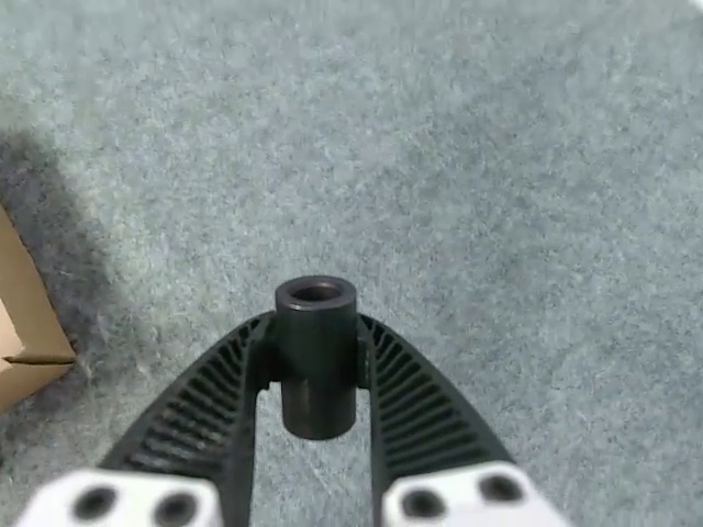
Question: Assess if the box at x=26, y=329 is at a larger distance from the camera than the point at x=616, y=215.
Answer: no

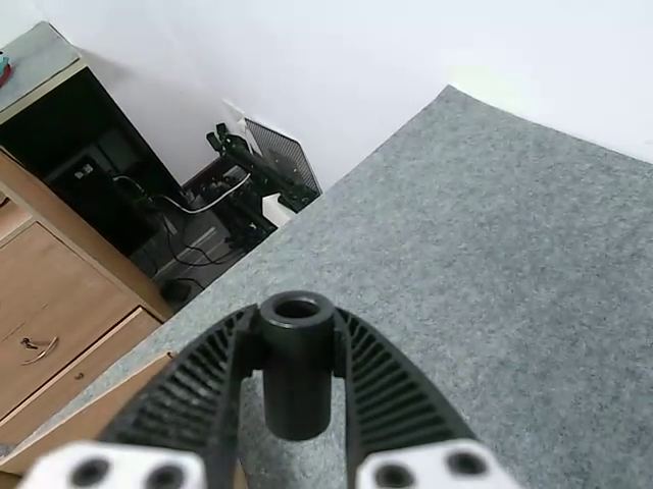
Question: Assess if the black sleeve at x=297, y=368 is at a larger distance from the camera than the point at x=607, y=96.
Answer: no

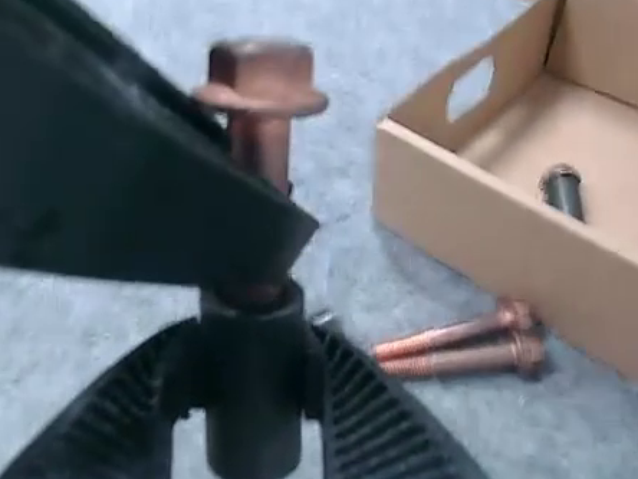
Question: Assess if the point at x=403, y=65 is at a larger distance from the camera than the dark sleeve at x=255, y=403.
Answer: yes

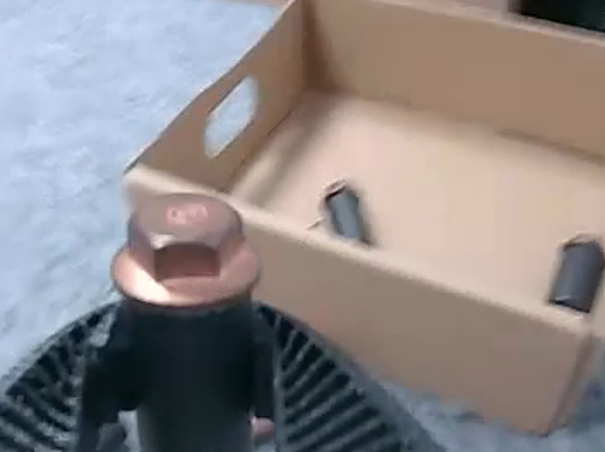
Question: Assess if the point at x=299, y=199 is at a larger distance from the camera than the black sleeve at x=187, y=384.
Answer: yes

